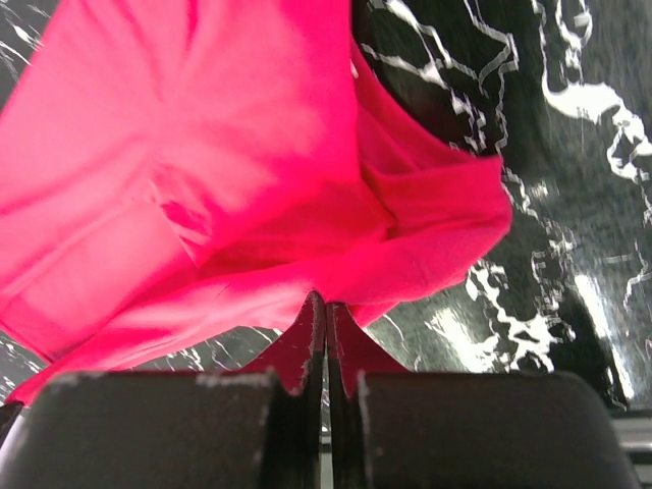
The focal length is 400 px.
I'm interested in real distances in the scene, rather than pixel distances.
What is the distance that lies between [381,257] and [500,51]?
4.44 inches

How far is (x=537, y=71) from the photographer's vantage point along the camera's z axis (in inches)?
7.11

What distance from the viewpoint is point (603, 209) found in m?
0.208

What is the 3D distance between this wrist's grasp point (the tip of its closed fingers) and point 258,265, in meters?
0.149

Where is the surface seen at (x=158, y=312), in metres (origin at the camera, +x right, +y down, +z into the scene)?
(-0.147, 0.054, 0.341)

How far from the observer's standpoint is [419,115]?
0.207 meters

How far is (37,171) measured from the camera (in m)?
0.308

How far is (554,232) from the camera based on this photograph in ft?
0.734

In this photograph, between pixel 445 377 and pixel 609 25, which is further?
pixel 609 25

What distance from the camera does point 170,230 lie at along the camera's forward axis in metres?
0.305

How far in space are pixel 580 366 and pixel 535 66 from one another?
207mm

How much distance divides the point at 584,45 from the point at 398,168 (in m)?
0.097

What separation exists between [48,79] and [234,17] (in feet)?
0.486

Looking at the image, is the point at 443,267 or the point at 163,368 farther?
the point at 163,368

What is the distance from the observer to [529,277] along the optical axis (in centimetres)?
24.6

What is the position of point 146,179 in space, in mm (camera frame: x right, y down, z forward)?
(-129, -48, 278)

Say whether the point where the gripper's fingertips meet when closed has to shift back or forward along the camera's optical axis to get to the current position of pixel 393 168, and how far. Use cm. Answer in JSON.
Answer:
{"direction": "forward", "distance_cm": 7.0}

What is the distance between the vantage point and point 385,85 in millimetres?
203

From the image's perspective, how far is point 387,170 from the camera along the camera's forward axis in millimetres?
220

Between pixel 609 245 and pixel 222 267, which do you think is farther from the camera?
pixel 222 267

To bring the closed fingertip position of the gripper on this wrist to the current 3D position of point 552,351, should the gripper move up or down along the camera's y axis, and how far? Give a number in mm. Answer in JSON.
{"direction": "down", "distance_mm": 52}

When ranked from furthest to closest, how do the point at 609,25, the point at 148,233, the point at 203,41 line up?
the point at 148,233 > the point at 203,41 > the point at 609,25

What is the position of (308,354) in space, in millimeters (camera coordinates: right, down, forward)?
(-5, 23, 88)

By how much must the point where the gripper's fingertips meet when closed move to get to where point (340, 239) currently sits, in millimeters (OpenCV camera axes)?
(9, -25, 104)

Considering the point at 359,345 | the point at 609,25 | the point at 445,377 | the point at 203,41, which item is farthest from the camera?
the point at 203,41

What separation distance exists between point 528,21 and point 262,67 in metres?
0.127

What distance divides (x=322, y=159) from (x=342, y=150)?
0.014 m
